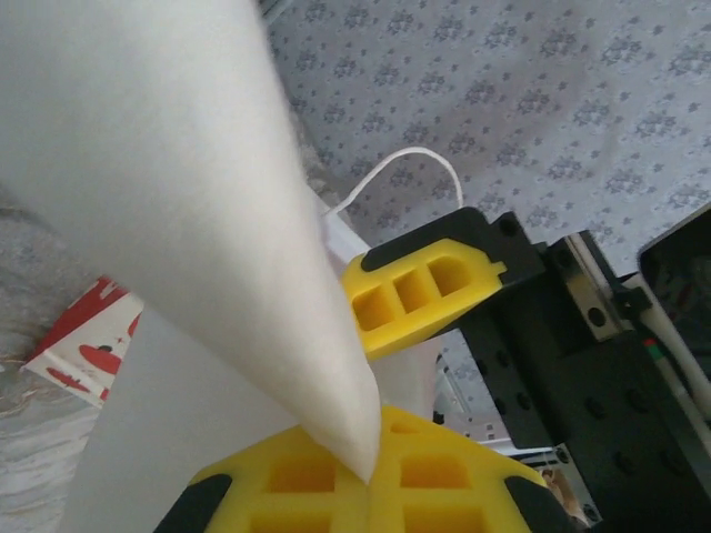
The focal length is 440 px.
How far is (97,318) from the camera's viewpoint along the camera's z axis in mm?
268

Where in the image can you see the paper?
(167, 167)

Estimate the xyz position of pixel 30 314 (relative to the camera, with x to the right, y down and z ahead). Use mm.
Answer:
(-288, 42, 376)

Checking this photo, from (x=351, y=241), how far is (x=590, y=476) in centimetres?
22.7

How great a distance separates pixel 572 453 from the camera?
0.140 meters

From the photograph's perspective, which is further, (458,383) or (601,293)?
(458,383)

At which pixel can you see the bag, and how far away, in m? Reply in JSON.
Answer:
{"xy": [89, 333], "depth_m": 0.286}

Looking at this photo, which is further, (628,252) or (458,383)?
(458,383)

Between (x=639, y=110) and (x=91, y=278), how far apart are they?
740mm

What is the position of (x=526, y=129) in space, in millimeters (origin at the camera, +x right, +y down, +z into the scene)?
(268, -224, 705)

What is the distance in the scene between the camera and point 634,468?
12.1 cm

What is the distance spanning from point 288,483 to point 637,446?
102mm

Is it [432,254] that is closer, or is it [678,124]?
[432,254]

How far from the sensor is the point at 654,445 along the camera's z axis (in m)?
0.114

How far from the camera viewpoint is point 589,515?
141 millimetres

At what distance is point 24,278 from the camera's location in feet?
1.257

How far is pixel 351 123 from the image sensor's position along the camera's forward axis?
0.846 metres

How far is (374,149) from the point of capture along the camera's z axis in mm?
839
